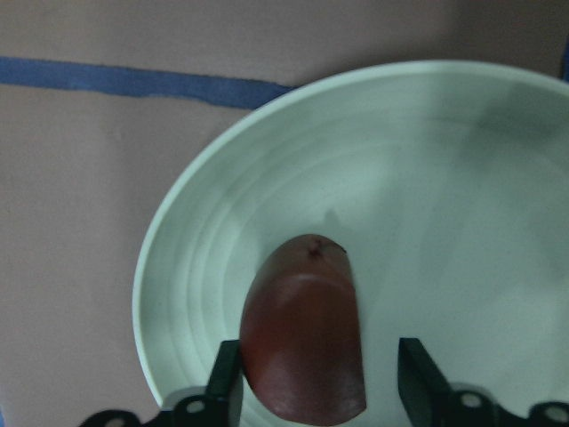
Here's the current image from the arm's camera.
Pixel [240, 281] has a depth from the camera of 165 millimeters.
In this image, the depth of pixel [121, 378] is roughly 203 millimeters.
The depth of pixel [359, 191] is 147 millimeters.
The z-distance from the camera to pixel [209, 57] is 141 millimeters.
Seen from the camera, pixel [416, 58] lies at a depth of 134 millimeters.
Pixel [339, 125] has a depth from the camera of 132 millimeters.
The real-world distance between pixel [359, 191] and pixel [201, 191] is approximately 55 millimeters.
The z-distance from the camera to pixel [201, 191] is 138 millimeters.
